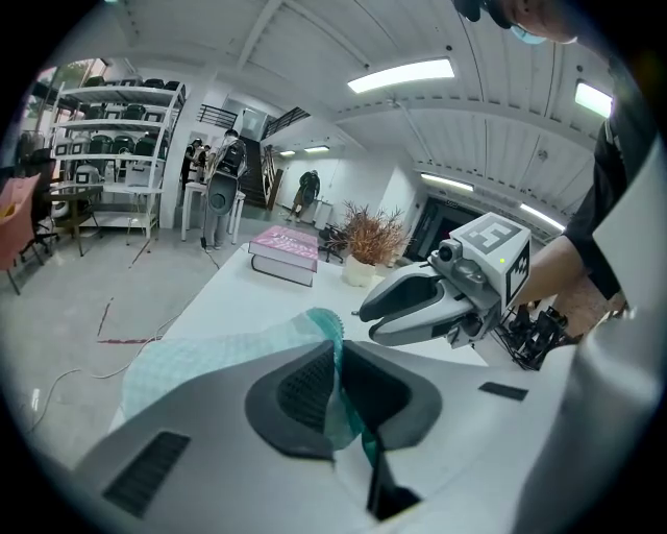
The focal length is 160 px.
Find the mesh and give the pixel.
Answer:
(208,360)

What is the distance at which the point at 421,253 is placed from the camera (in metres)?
5.185

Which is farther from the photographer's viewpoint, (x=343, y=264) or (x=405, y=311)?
(x=343, y=264)

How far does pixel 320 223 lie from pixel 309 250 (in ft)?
12.457

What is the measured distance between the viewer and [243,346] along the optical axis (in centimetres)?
18.0

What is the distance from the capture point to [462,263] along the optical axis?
5.71 inches

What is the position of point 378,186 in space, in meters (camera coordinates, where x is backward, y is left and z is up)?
(-3.192, -0.957, 1.783)

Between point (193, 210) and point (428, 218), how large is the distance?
20.905ft

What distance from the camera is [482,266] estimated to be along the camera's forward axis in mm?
126

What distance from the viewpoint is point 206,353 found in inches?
5.80

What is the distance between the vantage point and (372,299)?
0.572 feet

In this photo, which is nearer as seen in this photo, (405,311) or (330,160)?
(405,311)

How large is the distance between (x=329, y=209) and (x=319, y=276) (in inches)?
148.10

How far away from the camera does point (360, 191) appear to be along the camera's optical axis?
11.439 ft

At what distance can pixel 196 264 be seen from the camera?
4.651ft

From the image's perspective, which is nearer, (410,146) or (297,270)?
(297,270)

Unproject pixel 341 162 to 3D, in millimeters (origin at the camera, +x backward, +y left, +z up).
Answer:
(-3807, -159, 2837)

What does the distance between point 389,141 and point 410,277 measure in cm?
392.3
